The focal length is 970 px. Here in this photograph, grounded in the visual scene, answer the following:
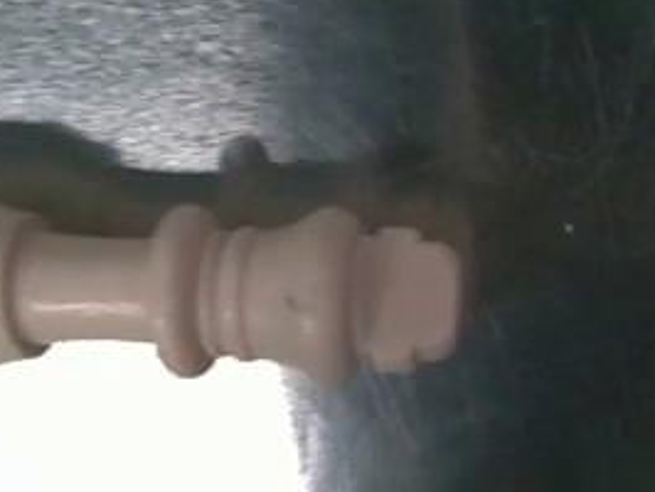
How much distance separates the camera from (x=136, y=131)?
0.101 metres

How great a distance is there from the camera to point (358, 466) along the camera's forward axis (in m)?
0.104

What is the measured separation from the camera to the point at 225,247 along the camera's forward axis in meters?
0.090

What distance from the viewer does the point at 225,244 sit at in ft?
0.296

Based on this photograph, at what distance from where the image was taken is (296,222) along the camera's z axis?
3.59 inches

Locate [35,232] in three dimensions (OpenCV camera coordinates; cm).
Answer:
(-2.7, -0.1, 9.4)

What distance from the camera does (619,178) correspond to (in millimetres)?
92

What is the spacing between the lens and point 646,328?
0.311 ft

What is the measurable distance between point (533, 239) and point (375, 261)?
0.058 ft

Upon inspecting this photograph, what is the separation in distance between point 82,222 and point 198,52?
0.022m

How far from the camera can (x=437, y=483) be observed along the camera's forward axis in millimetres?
103

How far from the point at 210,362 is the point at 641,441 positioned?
0.045 meters

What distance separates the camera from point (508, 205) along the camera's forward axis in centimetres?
9.5

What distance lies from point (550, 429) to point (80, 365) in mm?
51

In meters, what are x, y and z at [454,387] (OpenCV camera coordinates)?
(0.013, 0.015, 0.100)

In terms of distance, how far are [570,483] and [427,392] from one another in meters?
0.018

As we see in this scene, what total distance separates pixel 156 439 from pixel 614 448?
0.163 feet

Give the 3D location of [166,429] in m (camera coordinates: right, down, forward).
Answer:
(-0.017, 0.020, 0.108)
